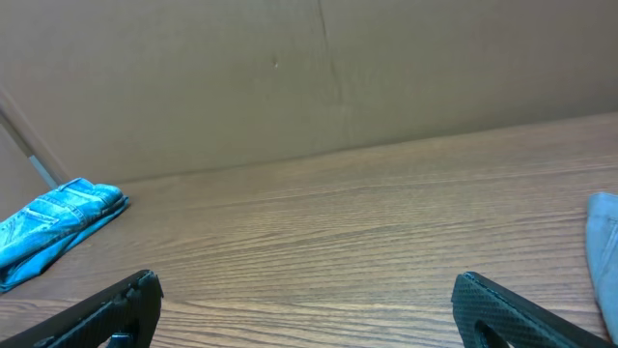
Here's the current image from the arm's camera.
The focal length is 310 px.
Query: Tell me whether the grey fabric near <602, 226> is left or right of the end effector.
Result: Right
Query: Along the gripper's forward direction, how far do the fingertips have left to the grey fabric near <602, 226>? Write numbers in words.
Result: Seven inches
